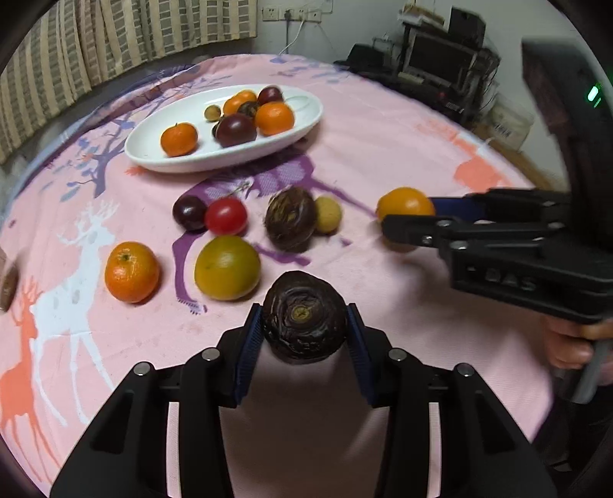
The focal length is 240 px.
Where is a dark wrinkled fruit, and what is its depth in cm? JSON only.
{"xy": [303, 310], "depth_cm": 10.2}
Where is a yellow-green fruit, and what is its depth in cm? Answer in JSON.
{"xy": [328, 210], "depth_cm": 15.6}
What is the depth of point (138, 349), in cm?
11.2
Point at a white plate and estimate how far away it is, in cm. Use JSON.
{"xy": [143, 149], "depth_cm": 22.2}
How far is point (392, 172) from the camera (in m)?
0.219
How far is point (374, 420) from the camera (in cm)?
9.6
